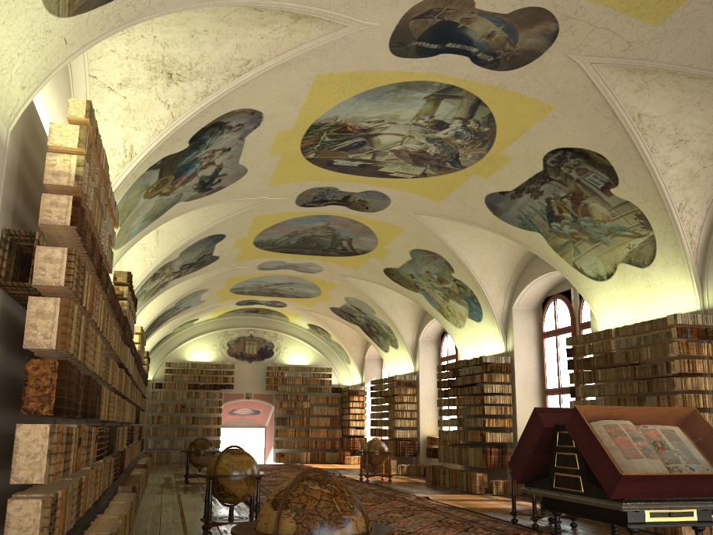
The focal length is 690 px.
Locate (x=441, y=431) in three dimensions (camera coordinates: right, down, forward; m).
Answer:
(2.77, 5.35, 22.44)

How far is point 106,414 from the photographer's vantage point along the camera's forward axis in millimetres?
10622

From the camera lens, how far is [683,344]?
40.3 feet

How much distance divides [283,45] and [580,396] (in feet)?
32.6

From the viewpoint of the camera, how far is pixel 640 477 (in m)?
5.40

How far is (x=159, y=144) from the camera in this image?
10.4 metres

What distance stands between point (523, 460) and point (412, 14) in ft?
20.4

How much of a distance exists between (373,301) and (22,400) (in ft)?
70.2

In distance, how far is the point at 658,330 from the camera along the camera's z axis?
13229 millimetres

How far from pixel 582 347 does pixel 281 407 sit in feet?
72.4

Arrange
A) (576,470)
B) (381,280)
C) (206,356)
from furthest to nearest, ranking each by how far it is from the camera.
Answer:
(206,356) > (381,280) > (576,470)

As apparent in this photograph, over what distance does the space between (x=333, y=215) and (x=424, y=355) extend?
1050 cm

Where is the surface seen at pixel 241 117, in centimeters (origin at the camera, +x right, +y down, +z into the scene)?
(-191, -249, 1146)

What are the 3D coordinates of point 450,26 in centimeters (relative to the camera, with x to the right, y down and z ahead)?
(136, -351, 1009)

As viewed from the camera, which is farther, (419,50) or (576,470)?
(419,50)

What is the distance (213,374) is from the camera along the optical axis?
34233 mm

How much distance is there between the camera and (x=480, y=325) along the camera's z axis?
2146cm

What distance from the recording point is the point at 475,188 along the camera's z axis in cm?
1568

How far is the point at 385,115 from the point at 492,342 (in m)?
10.3

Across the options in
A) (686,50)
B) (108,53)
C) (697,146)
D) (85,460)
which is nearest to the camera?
(85,460)

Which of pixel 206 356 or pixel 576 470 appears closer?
pixel 576 470

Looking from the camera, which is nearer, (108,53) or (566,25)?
(108,53)

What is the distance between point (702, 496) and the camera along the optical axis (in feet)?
18.6
